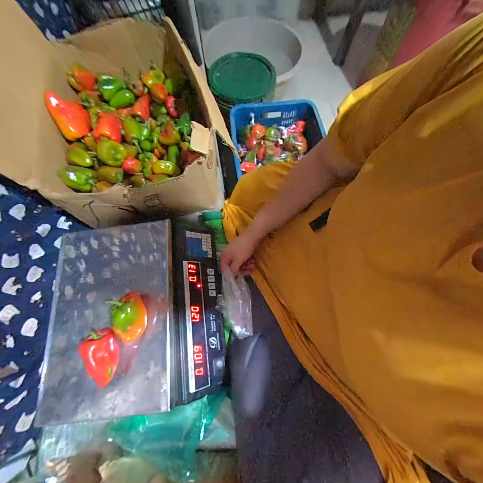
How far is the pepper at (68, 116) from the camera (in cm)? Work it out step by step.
Edges: (47, 91), (78, 140)
Physical size ≈ 14.2 cm
Size in pixels = √((78 − 47)² + (140 − 91)²) = 58 px
Focal length ≈ 210 px
Distance from the camera = focal length × physical size / size in pixels = 210 × 14.2 / 58 = 51.4 cm
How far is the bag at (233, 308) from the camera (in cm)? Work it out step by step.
Edges: (232, 272), (235, 336)
Physical size ≈ 13.4 cm
Size in pixels = √((235 − 232)² + (336 − 272)²) = 64 px
Distance from the camera = focal length × physical size / size in pixels = 210 × 13.4 / 64 = 44.0 cm
